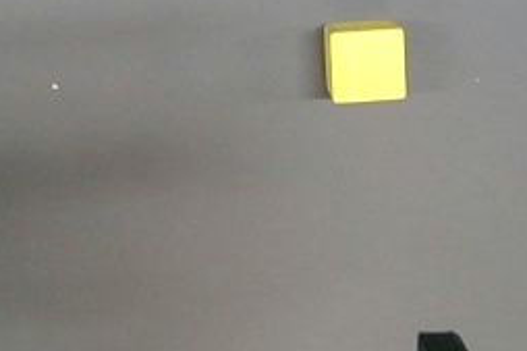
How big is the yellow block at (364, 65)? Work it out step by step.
Actual span ≈ 5.4 cm
Opposite edges: (362, 21), (367, 100)
Span in pixels = √((367 - 362)² + (100 - 21)²) = 79 px
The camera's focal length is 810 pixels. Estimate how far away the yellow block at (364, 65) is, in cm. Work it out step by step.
Depth = focal length × actual span / span in pixels = 810 × 5.4 / 79 = 55.4 cm
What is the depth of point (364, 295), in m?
0.623
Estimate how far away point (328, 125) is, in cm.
59.9
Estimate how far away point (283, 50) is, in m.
0.590
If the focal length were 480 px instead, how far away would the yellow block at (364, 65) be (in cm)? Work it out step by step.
Depth = focal length × actual span / span in pixels = 480 × 5.4 / 79 = 32.8 cm
